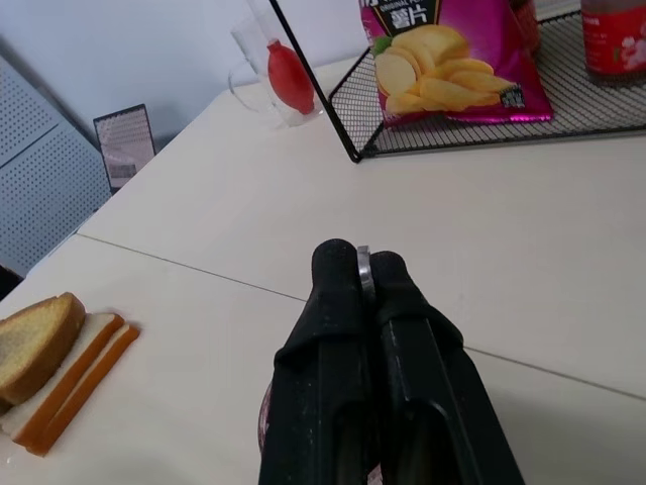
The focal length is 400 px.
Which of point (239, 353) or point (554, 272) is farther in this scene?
point (239, 353)

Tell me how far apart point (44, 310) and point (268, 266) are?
227 mm

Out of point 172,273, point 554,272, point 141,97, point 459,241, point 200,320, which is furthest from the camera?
point 141,97

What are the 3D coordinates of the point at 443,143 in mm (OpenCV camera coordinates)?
(100, -80, 320)

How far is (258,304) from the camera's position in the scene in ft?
0.989

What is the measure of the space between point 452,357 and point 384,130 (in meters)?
0.343

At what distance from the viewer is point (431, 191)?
0.297m

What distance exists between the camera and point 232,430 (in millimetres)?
233

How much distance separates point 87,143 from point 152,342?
1.323m

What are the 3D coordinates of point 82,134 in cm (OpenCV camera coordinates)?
(-86.2, -39.3, 143.0)

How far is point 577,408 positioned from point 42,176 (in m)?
1.566

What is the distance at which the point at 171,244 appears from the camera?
1.461 feet

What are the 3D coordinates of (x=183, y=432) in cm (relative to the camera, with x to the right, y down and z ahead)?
(-8.6, 12.0, 25.0)

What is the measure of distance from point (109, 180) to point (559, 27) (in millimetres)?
1169

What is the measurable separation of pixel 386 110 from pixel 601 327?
237 mm

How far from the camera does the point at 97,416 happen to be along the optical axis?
302 mm

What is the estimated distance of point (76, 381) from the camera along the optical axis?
12.71 inches

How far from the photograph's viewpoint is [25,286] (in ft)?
1.926

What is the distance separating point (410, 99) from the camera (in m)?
0.316

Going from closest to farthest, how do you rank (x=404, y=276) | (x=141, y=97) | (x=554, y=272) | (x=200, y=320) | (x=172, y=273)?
1. (x=404, y=276)
2. (x=554, y=272)
3. (x=200, y=320)
4. (x=172, y=273)
5. (x=141, y=97)

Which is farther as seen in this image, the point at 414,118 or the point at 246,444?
the point at 414,118

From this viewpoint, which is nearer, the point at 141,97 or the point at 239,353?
the point at 239,353

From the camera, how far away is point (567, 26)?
1.143ft
